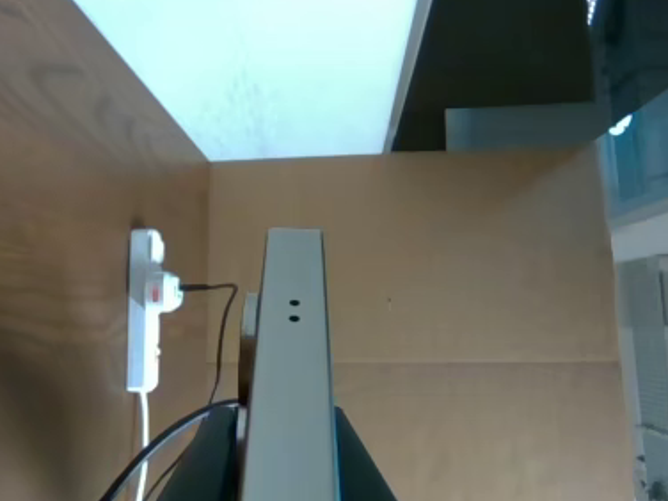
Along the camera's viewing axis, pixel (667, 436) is 3047 mm out.
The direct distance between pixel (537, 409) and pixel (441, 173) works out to 470 mm.
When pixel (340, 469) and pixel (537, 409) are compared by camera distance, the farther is pixel (537, 409).
